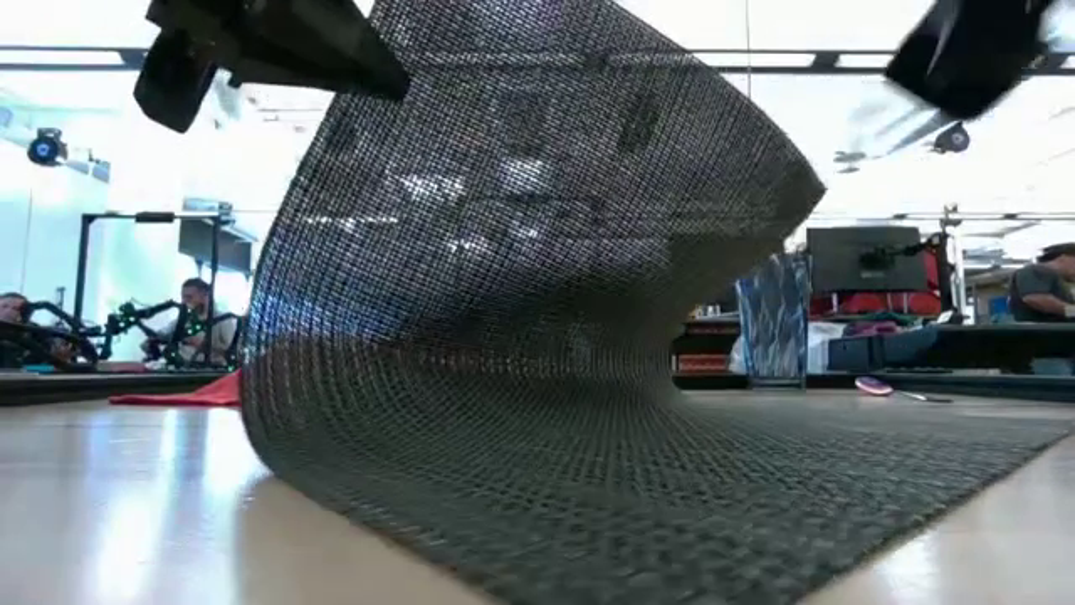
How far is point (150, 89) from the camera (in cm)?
26.4
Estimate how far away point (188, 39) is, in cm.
26.4
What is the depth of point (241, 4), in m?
0.244
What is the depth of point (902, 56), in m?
0.322
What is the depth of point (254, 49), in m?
0.241
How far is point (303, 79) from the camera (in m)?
0.261
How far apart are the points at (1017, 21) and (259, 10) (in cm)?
35.7
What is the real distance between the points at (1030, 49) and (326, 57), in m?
0.327
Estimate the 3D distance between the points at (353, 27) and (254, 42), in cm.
4.4
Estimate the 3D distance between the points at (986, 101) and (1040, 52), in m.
0.041
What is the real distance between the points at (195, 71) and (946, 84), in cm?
42.1
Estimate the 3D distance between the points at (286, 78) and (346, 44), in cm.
3.5
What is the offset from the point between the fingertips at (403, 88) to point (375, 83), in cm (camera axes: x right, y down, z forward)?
-1.0, 0.4, -1.6
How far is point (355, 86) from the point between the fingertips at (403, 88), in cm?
2.6
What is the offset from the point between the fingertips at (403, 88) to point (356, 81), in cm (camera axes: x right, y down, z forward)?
-1.9, 0.4, -1.8
